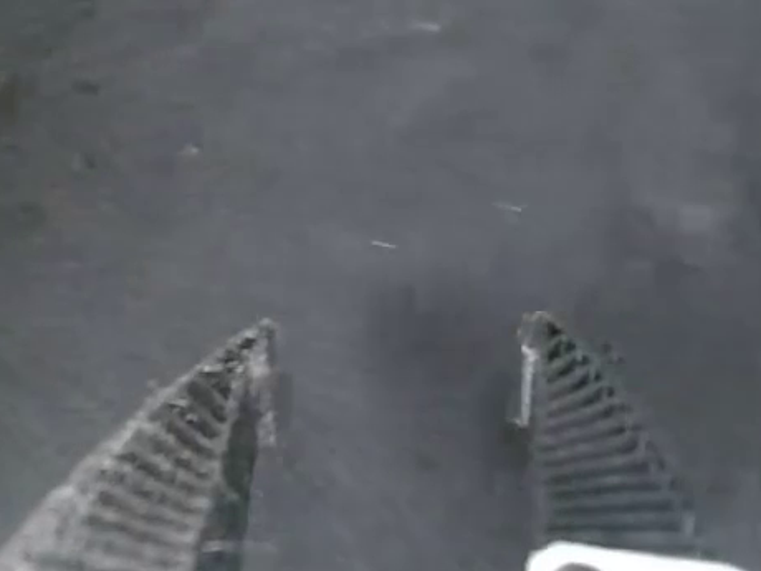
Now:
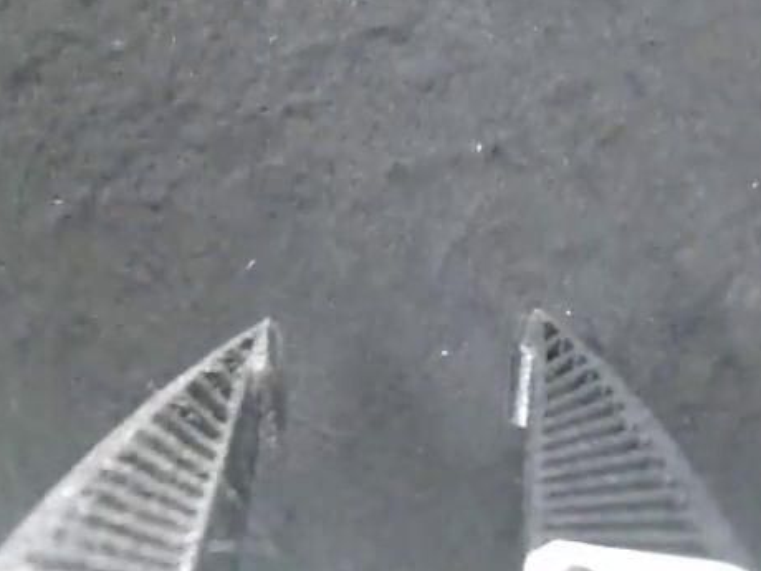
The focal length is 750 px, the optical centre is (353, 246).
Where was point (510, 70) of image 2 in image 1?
out of view
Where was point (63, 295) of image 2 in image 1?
[0, 176]
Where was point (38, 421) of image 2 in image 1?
out of view
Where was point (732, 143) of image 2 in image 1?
[723, 25]
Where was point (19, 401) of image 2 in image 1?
out of view
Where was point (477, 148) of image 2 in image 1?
[437, 25]
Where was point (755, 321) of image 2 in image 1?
[708, 221]
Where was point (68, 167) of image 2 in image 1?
out of view
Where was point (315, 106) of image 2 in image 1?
out of view
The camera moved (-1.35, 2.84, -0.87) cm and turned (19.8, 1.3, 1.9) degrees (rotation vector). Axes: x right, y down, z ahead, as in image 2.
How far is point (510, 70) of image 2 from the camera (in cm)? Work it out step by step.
Same point in image 1: out of view, so can't triangulate
Estimated depth: about 15.6 cm
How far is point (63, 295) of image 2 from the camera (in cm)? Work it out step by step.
Same point in image 1: (0, 176)
Lens distortion: small
Without the rotation = (0, 176) rotated by (-19.8, -1.3, -1.9) degrees = (-30, 453)
Disparity in y = 453 - 295 = 158 px
Pixels from centre = 453 - 246 = 207 px
Depth = (focal length * move down - pixels from centre * move ahead) / disparity = (750 * 2.84 - 207 * (-0.87)) / 158 = (2130 - (-180.09)) / 158 = 2310.09 / 158 = 14.6 cm
